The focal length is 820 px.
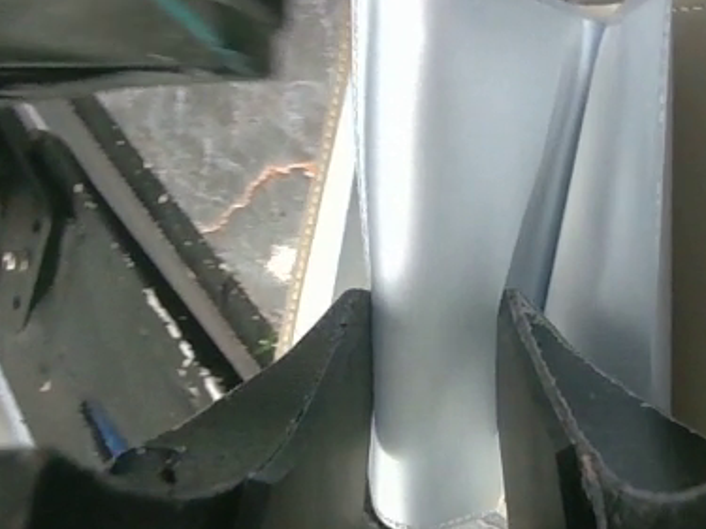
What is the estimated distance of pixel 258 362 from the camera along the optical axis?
0.835ft

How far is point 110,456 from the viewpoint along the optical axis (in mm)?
311

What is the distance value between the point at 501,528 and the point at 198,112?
165mm

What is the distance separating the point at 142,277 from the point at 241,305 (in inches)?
2.39

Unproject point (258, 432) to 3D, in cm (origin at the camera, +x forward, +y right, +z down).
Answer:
(8.5, -0.9, 1.7)

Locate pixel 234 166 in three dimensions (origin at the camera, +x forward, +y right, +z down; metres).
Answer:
(0.257, -0.036, -0.031)

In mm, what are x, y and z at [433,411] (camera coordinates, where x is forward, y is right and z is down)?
(148, 15, 26)

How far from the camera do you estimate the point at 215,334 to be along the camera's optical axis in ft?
0.905

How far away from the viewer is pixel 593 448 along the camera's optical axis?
2.96 inches

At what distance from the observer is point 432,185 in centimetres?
13.4

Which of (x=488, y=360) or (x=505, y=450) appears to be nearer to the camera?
(x=505, y=450)

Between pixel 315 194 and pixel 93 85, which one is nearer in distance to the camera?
pixel 93 85

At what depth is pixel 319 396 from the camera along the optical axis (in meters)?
0.095

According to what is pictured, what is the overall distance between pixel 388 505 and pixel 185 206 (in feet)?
0.500

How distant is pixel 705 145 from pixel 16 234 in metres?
0.326

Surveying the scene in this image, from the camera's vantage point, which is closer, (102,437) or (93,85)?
(93,85)

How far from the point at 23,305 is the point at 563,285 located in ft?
0.974

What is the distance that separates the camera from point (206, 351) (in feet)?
0.904

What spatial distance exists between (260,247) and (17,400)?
0.643 feet

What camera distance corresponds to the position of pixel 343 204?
216 mm

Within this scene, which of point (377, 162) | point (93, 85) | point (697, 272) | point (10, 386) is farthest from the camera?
point (10, 386)

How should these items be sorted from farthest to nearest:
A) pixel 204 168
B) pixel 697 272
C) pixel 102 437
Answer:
pixel 102 437 > pixel 204 168 > pixel 697 272

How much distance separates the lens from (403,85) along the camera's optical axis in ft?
0.447
